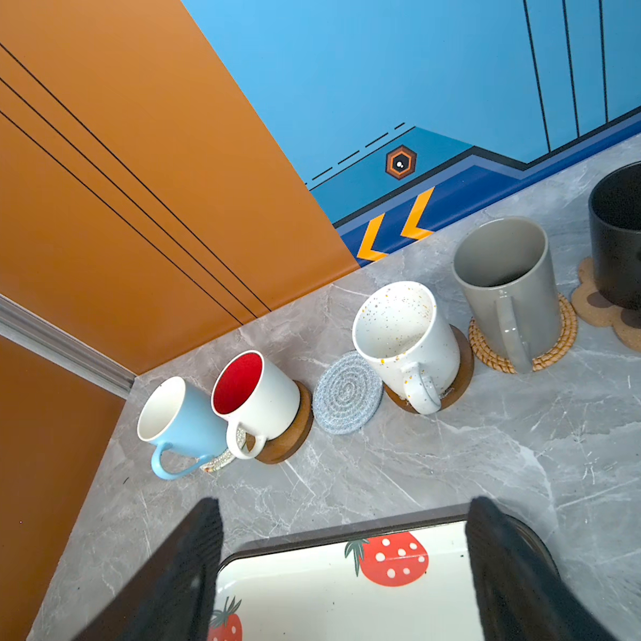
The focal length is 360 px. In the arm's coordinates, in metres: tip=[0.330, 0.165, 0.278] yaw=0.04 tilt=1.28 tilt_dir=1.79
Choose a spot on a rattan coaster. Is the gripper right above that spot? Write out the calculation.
Rattan coaster: at (569, 321)
Going straight down, the gripper lands at: (537, 615)
Gap right in the picture ≈ 0.107 m
Gap up in the picture ≈ 0.213 m
Picture right, in the arm's axes = (cos(yaw), sin(yaw)) = (cos(0.04), sin(0.04)) = (0.999, 0.040)
Picture up, in the arm's axes = (-sin(yaw), cos(yaw)) = (-0.040, 0.999)
Move = gap right × picture right + gap up × picture up = 0.107 × (0.999, 0.040) + 0.213 × (-0.040, 0.999) = (0.098, 0.217) m
New position = tip + move = (0.330, 0.165) + (0.098, 0.217) = (0.428, 0.382) m
Distance to move = √(0.098² + 0.217²) = 0.238 m
Lined up (within 0.02 m)? 0.238 ≥ 0.02, so no
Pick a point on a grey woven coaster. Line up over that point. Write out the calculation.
Grey woven coaster: at (348, 392)
Going straight down, the gripper lands at: (537, 615)
Gap right in the picture ≈ -0.152 m
Gap up in the picture ≈ 0.218 m
Picture right, in the arm's axes = (cos(yaw), sin(yaw)) = (cos(0.04), sin(0.04)) = (0.999, 0.040)
Picture up, in the arm's axes = (-sin(yaw), cos(yaw)) = (-0.040, 0.999)
Move = gap right × picture right + gap up × picture up = -0.152 × (0.999, 0.040) + 0.218 × (-0.040, 0.999) = (-0.161, 0.212) m
New position = tip + move = (0.330, 0.165) + (-0.161, 0.212) = (0.169, 0.377) m
Distance to move = √((-0.161)² + 0.212²) = 0.266 m
Already lined up (within 0.02 m)? 0.266 ≥ 0.02, so no
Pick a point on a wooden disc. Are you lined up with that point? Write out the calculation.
Wooden disc: at (281, 448)
Going straight down, the gripper lands at: (537, 615)
Gap right in the picture ≈ -0.249 m
Gap up in the picture ≈ 0.170 m
Picture right, in the arm's axes = (cos(yaw), sin(yaw)) = (cos(0.04), sin(0.04)) = (0.999, 0.040)
Picture up, in the arm's axes = (-sin(yaw), cos(yaw)) = (-0.040, 0.999)
Move = gap right × picture right + gap up × picture up = -0.249 × (0.999, 0.040) + 0.170 × (-0.040, 0.999) = (-0.256, 0.160) m
New position = tip + move = (0.330, 0.165) + (-0.256, 0.160) = (0.074, 0.325) m
Distance to move = √((-0.256)² + 0.160²) = 0.302 m
Lined up (within 0.02 m)? 0.302 ≥ 0.02, so no
